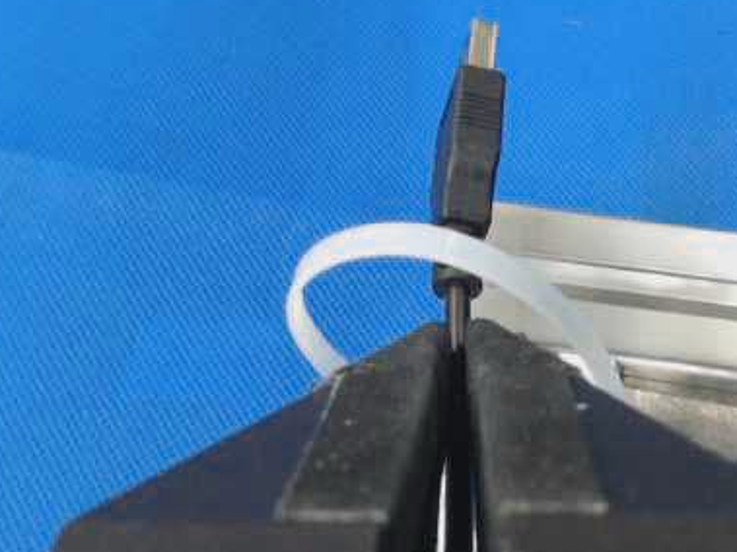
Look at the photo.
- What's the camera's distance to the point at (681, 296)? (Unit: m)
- 0.191 metres.
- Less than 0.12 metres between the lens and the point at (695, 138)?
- Nope.
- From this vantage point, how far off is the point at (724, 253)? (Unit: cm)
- 19.2 centimetres.
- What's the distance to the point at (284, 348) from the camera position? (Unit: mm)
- 216 millimetres.
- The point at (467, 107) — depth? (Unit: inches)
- 5.9 inches.
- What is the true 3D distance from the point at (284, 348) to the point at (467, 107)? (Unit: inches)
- 3.1 inches.
